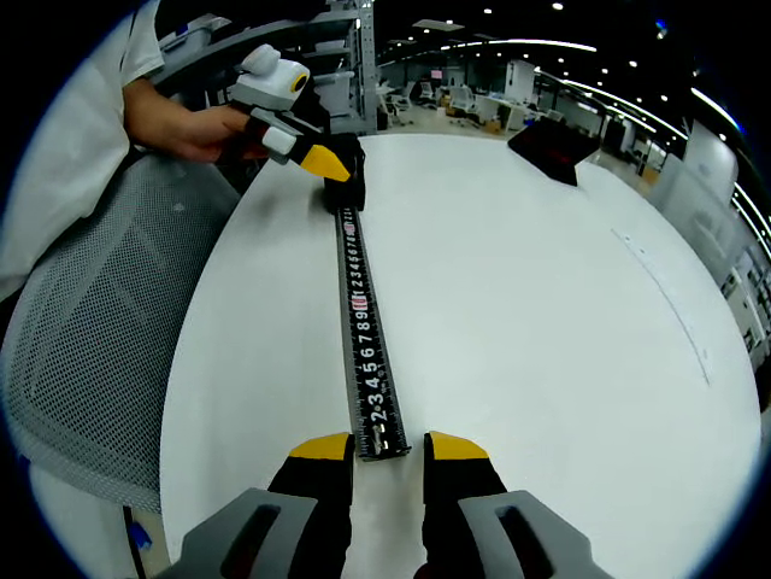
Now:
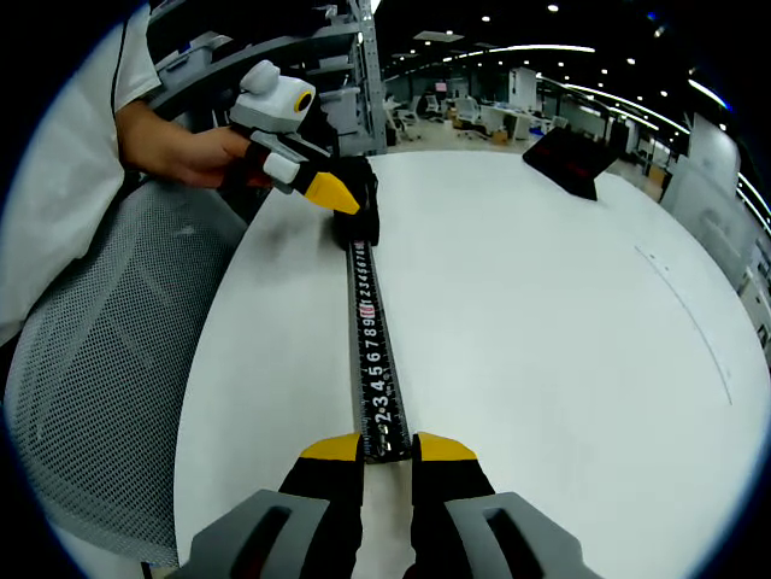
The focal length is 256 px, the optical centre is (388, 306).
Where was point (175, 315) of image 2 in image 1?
[170, 276]
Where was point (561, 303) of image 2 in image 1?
[533, 268]
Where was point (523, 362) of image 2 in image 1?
[493, 313]
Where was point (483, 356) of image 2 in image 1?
[456, 306]
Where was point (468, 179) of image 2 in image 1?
[452, 159]
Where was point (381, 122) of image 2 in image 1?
[373, 106]
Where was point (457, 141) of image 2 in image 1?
[448, 127]
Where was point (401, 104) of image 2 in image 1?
[395, 89]
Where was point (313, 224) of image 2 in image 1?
[304, 195]
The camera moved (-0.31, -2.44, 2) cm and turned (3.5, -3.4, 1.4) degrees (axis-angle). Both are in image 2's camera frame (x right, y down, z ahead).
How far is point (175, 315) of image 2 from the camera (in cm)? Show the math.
Match in image 1: (170, 276)
Lens distortion: too large to triangulate
Depth by eye ≈ 20.7 cm
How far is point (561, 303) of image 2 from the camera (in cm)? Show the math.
Match in image 1: (533, 268)
Lens distortion: too large to triangulate
Depth by eye ≈ 18.7 cm
